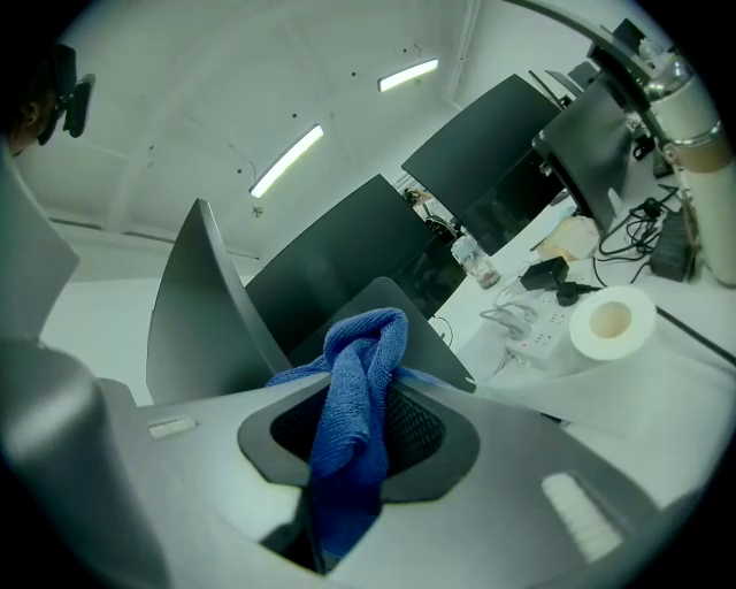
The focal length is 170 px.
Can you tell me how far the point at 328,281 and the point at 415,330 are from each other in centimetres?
25.2

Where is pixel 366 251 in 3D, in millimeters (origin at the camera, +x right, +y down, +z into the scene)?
(0, -96, 417)

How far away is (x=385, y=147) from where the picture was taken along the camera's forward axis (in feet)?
8.980

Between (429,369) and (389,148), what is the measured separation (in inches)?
147.97

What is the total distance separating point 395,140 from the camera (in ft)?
8.816

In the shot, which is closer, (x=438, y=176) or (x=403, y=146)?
(x=438, y=176)

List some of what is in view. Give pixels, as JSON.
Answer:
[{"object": "cloth", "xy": [351, 427]}]

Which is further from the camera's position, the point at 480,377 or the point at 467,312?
the point at 467,312

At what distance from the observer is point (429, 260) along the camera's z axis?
16.60 inches

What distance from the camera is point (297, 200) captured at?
9.923 ft

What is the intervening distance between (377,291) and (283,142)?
9.801 feet

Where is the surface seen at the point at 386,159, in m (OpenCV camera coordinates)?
(0.384, -2.439, 2.763)

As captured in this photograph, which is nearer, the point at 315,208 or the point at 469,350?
the point at 469,350

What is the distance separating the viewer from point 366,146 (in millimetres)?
2804

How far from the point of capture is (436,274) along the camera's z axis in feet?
1.378

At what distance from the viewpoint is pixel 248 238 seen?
2.949m

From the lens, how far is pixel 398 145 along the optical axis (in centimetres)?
268.8

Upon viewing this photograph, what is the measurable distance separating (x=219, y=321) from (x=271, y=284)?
12.73 inches
